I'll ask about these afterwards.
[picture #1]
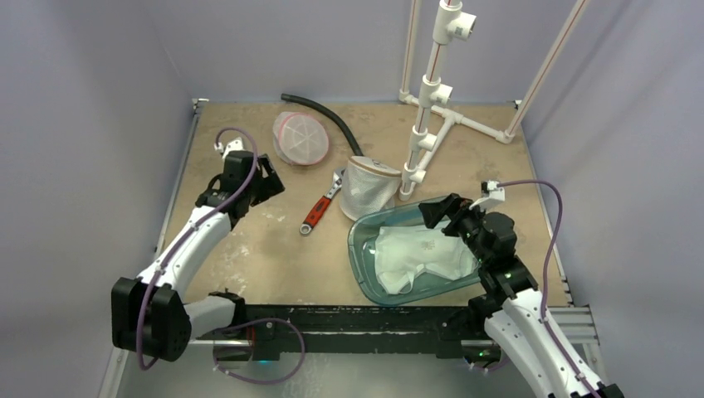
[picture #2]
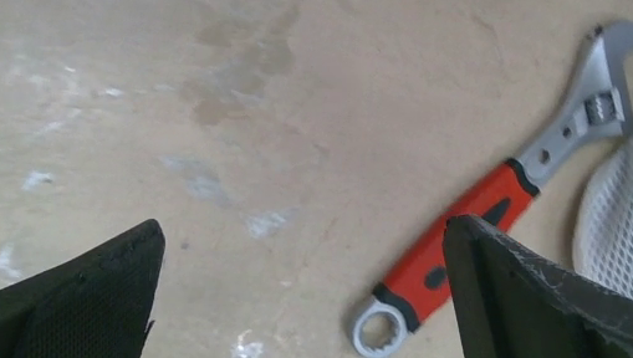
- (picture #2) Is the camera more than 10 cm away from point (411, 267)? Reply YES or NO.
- YES.
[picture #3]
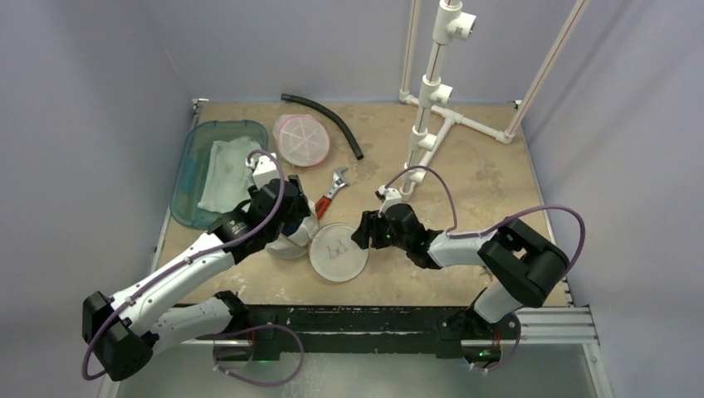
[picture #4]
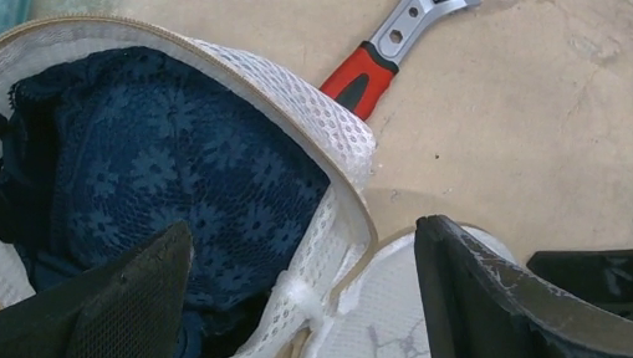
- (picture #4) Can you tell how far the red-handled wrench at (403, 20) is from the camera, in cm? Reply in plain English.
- The z-distance from the camera to the red-handled wrench at (403, 20) is 33.1 cm.
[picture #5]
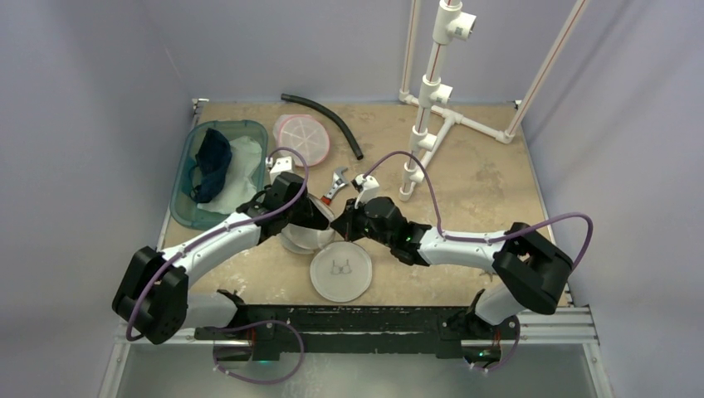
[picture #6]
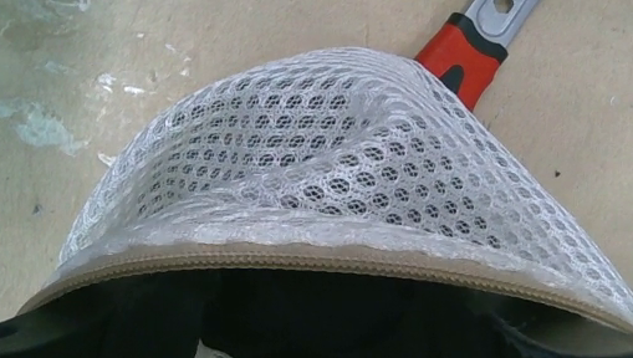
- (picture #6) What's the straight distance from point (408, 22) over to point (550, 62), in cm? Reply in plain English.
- The estimated distance from point (550, 62) to point (408, 22) is 6.8 cm.
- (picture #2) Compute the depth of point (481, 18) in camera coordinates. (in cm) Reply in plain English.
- Relative to the camera, point (481, 18) sits at a depth of 29.1 cm.
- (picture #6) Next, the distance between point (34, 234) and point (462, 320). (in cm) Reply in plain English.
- The estimated distance from point (462, 320) to point (34, 234) is 18.1 cm.
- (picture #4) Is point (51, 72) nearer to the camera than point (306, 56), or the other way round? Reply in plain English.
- Between point (306, 56) and point (51, 72), the one more in the foreground is point (51, 72).
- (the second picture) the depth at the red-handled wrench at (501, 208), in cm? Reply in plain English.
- The red-handled wrench at (501, 208) appears at a camera distance of 29.4 cm.
